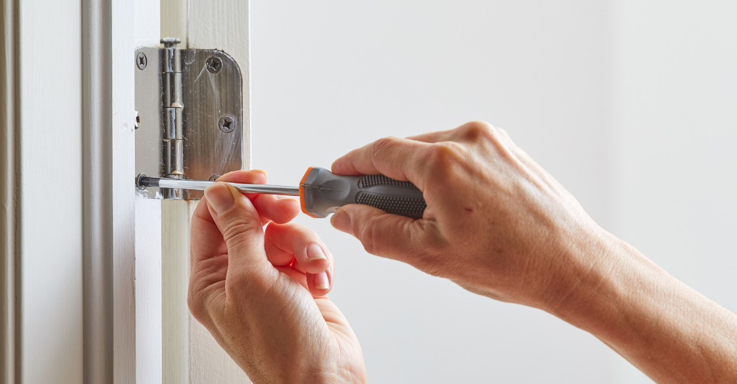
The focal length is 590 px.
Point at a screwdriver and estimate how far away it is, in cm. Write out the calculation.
Location: (324, 191)
Edges: (136, 180), (424, 200)
Apparent span = √((424 - 136)² + (200 - 180)²) = 289 px
True span ≈ 15.9 cm
Depth = focal length · true span / apparent span = 590 · 15.9 / 289 = 32.5 cm
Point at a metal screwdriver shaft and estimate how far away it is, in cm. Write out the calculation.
Location: (206, 184)
Edges: (138, 181), (299, 190)
Apparent span = √((299 - 138)² + (190 - 181)²) = 161 px
True span ≈ 9.2 cm
Depth = focal length · true span / apparent span = 590 · 9.2 / 161 = 33.7 cm
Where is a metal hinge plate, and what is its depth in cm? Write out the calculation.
Location: (194, 113)
Edges: (185, 198), (189, 49)
Apparent span = √((189 - 185)² + (198 - 49)²) = 149 px
True span ≈ 9.2 cm
Depth = focal length · true span / apparent span = 590 · 9.2 / 149 = 36.4 cm
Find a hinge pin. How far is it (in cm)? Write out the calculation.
Location: (173, 117)
Edges: (170, 37), (175, 198)
Apparent span = √((175 - 170)² + (198 - 37)²) = 161 px
True span ≈ 9.7 cm
Depth = focal length · true span / apparent span = 590 · 9.7 / 161 = 35.5 cm
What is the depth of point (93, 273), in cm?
29.0
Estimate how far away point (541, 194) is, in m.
0.299
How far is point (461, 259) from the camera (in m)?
0.290
